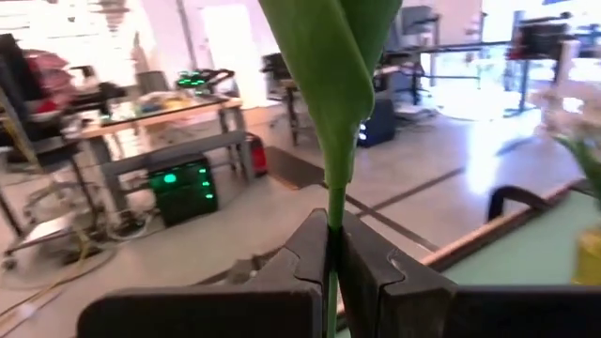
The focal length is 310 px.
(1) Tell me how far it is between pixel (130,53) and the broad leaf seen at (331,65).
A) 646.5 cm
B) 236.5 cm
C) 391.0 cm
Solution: C
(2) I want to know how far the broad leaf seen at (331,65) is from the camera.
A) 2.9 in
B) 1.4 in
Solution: A
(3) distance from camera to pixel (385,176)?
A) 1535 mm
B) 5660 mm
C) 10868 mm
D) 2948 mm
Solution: D
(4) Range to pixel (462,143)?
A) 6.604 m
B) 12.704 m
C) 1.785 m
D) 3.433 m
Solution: D
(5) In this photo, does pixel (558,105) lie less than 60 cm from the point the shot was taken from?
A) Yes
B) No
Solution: A
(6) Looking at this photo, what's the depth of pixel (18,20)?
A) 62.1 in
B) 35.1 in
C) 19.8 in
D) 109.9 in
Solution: D
